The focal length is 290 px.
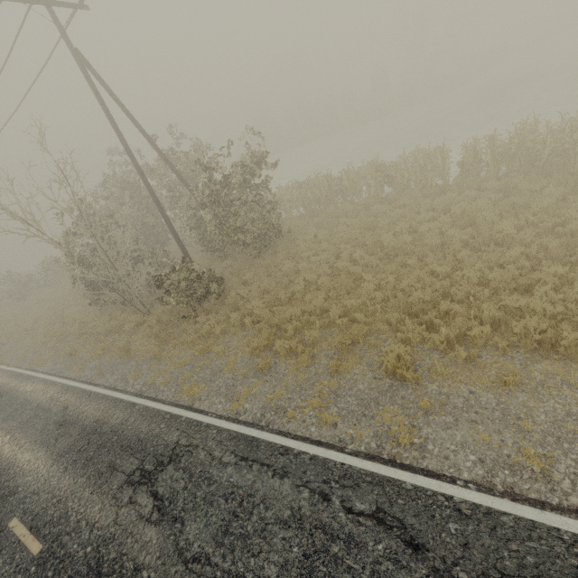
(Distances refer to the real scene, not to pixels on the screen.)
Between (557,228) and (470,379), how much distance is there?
639 centimetres

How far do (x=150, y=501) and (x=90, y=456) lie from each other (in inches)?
120

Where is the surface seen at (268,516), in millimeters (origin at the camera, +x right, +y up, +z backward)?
(-371, -4148, -5277)

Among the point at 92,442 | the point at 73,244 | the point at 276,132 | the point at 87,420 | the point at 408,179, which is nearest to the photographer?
the point at 92,442

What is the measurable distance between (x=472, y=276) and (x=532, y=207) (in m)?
4.34

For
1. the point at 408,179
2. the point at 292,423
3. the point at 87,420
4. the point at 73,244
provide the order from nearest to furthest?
the point at 292,423
the point at 87,420
the point at 73,244
the point at 408,179

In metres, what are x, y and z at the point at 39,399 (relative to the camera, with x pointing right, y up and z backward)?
(-10.11, -4.48, -11.70)

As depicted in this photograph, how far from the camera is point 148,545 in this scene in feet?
18.4

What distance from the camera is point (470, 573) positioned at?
3867 mm

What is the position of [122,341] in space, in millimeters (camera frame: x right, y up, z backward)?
(-7500, -2378, -13008)

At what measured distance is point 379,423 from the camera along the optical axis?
6133 millimetres

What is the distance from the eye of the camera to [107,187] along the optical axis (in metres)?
20.2

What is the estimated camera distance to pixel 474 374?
20.4 ft

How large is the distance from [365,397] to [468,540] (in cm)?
291

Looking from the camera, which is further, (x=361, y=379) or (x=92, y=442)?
(x=92, y=442)

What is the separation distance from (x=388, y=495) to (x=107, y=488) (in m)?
6.60

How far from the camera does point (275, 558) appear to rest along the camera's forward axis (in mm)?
4727

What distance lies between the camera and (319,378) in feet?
25.1

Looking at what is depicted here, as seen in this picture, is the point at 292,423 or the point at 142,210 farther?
the point at 142,210

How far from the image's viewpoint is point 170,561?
17.2 feet

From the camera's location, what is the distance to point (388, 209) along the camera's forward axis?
14.4 m

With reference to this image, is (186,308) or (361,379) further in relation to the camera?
(186,308)
